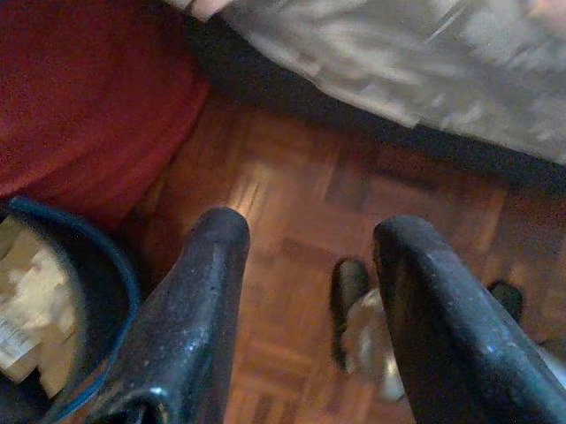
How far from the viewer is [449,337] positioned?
6.0 centimetres

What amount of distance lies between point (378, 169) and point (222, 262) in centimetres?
61.7

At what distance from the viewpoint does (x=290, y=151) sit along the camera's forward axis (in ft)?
2.152

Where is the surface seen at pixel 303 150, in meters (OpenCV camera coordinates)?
(0.033, -0.112, 0.656)

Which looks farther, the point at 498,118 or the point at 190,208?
the point at 190,208

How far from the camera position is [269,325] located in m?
0.649

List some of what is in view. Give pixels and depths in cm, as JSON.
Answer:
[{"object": "reddish parquet floor", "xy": [292, 222], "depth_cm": 65.3}]

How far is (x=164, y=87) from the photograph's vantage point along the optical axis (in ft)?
1.717

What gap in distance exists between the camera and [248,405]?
645 millimetres

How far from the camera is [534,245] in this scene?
65.5cm

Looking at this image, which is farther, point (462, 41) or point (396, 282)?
point (462, 41)

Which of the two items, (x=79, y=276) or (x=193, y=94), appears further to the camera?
(x=193, y=94)

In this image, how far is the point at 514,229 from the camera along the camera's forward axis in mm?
655

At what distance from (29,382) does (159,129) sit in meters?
0.384

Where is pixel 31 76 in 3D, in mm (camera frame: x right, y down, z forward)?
(-250, -133, 349)

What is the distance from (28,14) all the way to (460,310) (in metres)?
0.422

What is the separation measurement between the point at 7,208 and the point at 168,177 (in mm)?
281

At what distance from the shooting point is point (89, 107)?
42.4 centimetres
